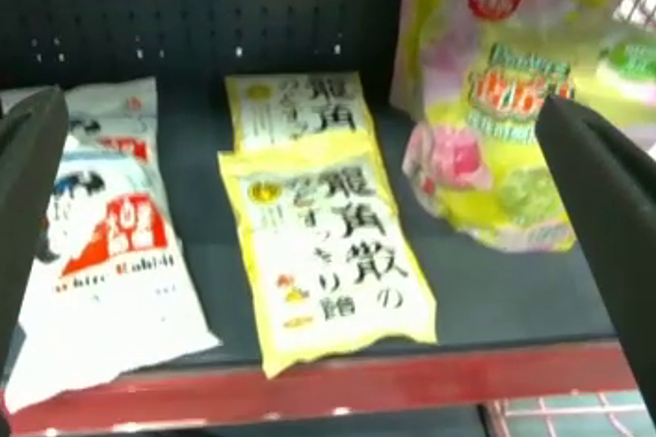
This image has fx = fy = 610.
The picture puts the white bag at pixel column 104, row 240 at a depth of 14.2 inches.
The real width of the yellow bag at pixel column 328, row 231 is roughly 4.1 inches.
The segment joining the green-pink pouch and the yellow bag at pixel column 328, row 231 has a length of 6.0 inches.
